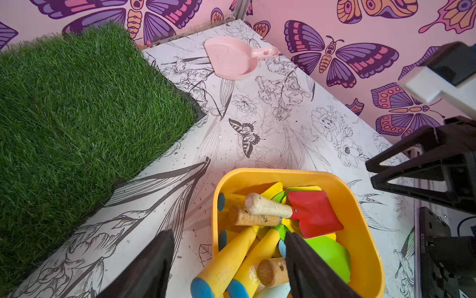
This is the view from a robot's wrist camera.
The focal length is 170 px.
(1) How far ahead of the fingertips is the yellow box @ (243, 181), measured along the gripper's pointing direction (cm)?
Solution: 11.8 centimeters.
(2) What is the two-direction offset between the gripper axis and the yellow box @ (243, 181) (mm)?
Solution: It's 18 millimeters right and 54 millimeters down.
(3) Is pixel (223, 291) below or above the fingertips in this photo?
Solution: Pixel (223, 291) appears below the fingertips in the photo.
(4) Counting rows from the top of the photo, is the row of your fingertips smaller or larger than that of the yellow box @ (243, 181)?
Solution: The row number is larger for the fingertips.
